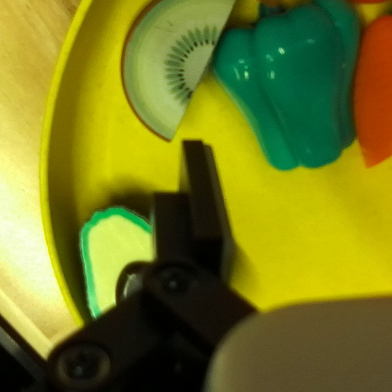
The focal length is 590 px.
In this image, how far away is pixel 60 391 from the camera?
89 millimetres

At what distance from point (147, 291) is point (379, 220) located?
0.501 feet

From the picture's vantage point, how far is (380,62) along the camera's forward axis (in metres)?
0.187

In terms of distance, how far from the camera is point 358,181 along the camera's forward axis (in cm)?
22.5

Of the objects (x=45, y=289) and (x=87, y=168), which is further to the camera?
(x=45, y=289)

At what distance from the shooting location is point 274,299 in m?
0.239

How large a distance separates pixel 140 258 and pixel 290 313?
5.09 inches

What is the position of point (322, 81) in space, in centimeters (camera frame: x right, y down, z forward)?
(3.9, -3.5, 18.6)

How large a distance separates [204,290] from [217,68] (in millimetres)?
103

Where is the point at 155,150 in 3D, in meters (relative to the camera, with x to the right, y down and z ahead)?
(-0.015, -0.016, 0.209)

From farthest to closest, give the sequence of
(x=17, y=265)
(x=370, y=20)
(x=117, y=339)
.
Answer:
(x=17, y=265)
(x=370, y=20)
(x=117, y=339)

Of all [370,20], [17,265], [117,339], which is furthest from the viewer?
[17,265]

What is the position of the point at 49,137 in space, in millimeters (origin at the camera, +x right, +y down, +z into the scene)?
(-46, -18, 179)

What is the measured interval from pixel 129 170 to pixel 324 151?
6.7cm

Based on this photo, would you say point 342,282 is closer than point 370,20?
No

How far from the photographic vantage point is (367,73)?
0.190 m

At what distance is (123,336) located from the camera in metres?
0.098

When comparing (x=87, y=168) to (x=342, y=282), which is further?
(x=342, y=282)

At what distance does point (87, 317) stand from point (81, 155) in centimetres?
5.8

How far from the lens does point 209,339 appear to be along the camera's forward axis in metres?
0.092

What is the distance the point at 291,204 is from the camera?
225 mm

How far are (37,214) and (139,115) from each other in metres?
0.061

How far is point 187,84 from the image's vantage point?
181 mm
